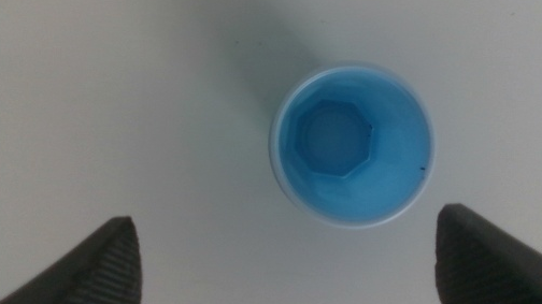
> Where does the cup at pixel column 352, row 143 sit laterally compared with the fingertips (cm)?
Should be 4.1 centimeters to the right.
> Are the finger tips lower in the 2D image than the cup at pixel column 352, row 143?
Yep.
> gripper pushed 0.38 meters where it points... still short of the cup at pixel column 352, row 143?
Nope.
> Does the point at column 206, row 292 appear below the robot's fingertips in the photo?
Yep.
